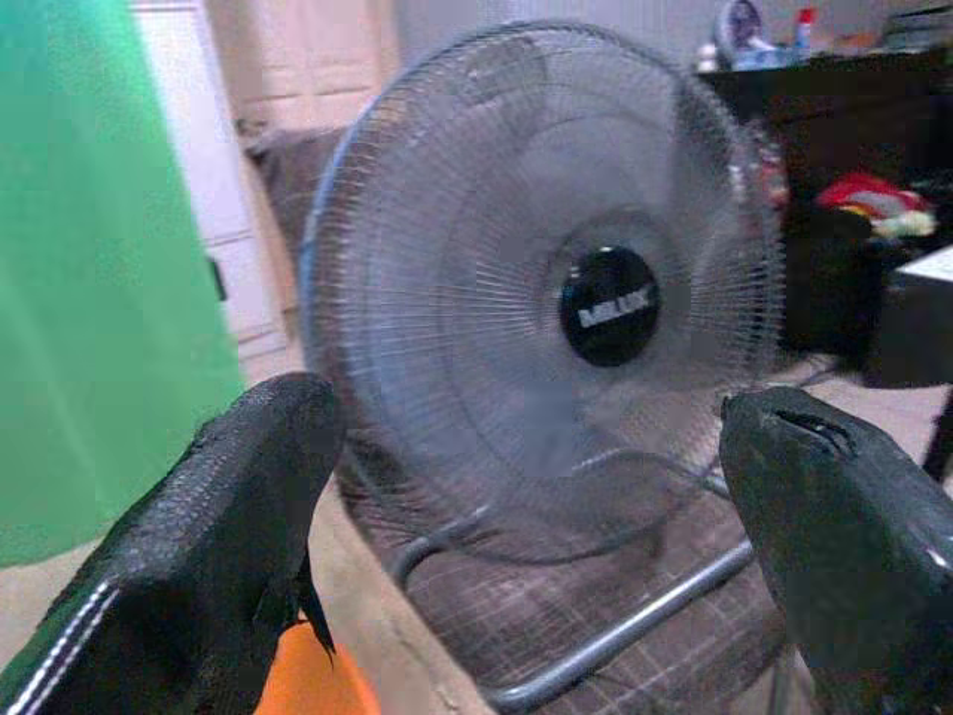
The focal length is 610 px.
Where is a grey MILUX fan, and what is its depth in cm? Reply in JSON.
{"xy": [541, 261], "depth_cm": 42.1}
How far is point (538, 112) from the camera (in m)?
0.414
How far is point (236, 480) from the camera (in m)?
0.067
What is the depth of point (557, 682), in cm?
51.8
